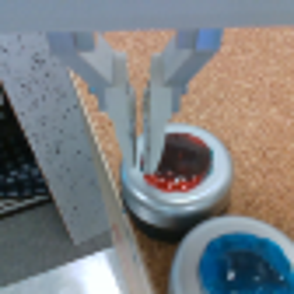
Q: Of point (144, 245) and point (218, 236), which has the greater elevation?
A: point (218, 236)
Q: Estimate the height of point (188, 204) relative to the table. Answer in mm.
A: 34 mm
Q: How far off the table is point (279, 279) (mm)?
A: 44 mm
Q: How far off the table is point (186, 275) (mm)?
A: 40 mm
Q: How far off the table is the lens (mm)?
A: 209 mm
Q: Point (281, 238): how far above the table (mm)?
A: 39 mm
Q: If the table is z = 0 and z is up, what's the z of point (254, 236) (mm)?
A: 44 mm
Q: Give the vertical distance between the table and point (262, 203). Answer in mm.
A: 0 mm
